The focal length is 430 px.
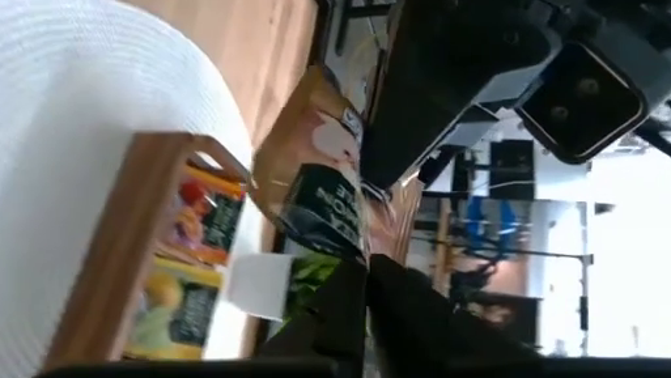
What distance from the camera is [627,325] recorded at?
3.716 metres

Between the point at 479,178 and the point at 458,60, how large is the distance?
4034 mm

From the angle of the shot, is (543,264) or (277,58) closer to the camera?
(277,58)

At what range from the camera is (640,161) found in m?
4.009

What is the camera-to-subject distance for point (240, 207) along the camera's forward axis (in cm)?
34.9

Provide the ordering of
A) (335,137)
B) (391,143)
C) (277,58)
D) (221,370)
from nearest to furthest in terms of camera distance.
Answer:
1. (221,370)
2. (335,137)
3. (391,143)
4. (277,58)

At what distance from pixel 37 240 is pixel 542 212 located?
4425mm

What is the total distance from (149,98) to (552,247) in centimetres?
432.8

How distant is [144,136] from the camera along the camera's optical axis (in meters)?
0.319

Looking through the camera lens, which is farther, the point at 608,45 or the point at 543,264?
the point at 543,264

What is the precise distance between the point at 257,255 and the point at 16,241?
0.835 ft

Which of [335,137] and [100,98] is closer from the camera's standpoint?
[335,137]

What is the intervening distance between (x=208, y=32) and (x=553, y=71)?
1.041 feet

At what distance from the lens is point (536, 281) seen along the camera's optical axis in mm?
3952

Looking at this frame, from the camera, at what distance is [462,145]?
19.9cm

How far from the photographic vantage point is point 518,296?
12.989ft

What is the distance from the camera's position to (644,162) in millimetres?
3999

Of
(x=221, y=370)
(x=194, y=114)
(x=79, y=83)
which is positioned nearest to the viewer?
(x=221, y=370)

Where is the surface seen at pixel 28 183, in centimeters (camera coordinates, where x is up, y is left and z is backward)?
(0.3, 17.9, -24.2)

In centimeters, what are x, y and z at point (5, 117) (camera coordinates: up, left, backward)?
(3.9, 18.1, -22.8)

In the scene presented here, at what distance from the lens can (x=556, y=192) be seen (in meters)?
4.117

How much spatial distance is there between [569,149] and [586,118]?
1.7cm

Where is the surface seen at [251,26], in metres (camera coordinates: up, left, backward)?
(0.182, 0.094, -0.476)
